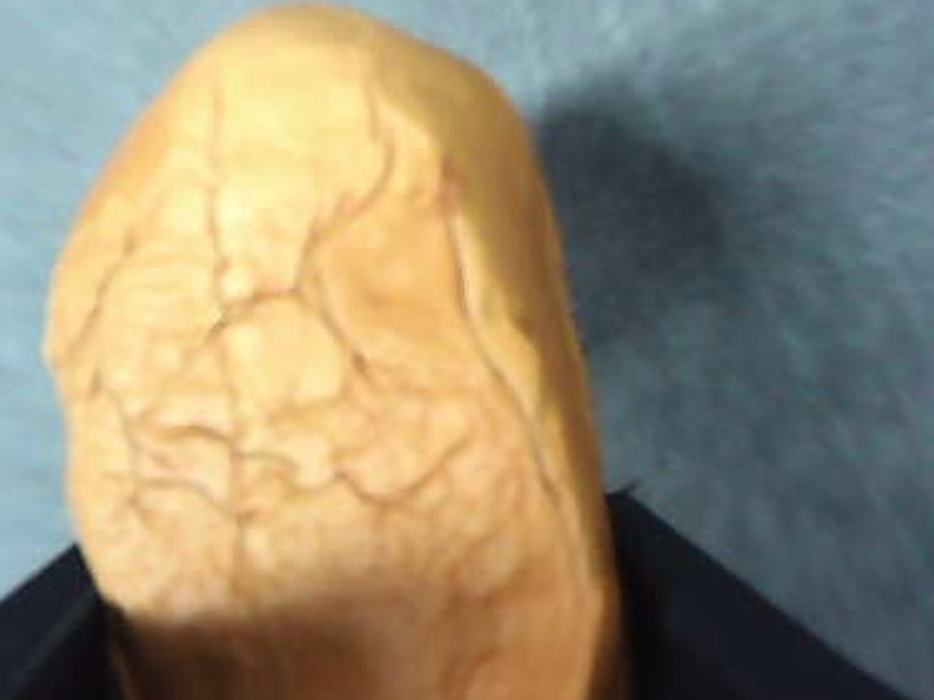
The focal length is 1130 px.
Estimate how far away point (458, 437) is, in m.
0.093
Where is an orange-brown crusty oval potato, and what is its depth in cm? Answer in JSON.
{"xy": [317, 362], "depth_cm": 9.4}
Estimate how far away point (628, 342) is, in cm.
17.0
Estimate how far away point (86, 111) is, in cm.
19.1
